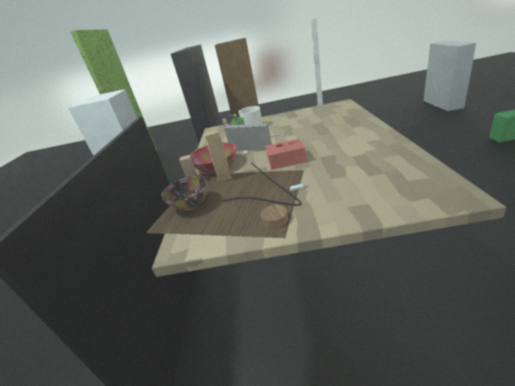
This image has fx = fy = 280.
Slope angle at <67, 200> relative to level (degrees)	90
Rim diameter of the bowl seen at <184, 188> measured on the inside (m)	0.125
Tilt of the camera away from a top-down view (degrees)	59
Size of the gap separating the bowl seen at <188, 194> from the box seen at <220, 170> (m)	0.064
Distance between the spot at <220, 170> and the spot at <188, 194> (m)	0.123
